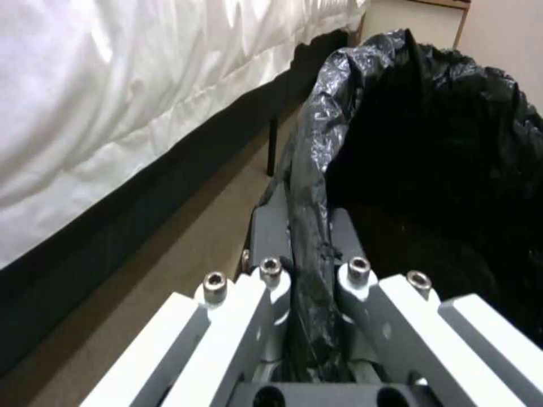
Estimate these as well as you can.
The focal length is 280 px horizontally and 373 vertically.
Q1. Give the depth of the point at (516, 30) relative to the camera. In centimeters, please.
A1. 129 centimeters from the camera.

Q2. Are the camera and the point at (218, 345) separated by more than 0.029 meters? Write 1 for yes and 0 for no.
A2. 1

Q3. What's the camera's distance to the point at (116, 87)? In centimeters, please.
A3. Close to 24 centimeters.

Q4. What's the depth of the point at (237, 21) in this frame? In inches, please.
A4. It's 15 inches away.

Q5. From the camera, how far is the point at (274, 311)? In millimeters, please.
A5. Close to 86 millimeters.

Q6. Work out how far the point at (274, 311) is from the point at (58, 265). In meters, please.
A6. Estimated: 0.30 meters.

